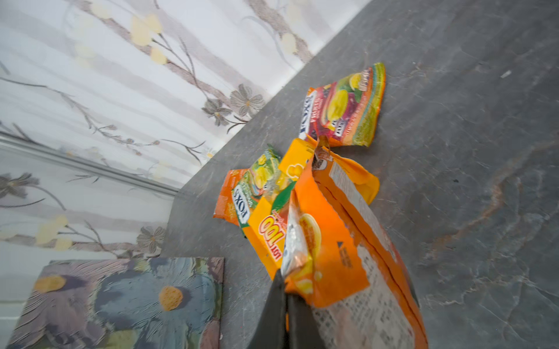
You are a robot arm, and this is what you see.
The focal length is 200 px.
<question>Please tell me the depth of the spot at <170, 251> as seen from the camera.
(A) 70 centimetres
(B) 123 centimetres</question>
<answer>(A) 70 centimetres</answer>
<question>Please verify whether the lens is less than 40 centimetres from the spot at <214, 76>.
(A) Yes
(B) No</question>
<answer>(B) No</answer>
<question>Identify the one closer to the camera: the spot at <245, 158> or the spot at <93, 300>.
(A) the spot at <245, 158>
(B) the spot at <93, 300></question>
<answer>(B) the spot at <93, 300></answer>
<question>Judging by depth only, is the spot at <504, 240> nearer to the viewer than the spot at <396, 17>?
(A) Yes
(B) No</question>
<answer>(A) Yes</answer>
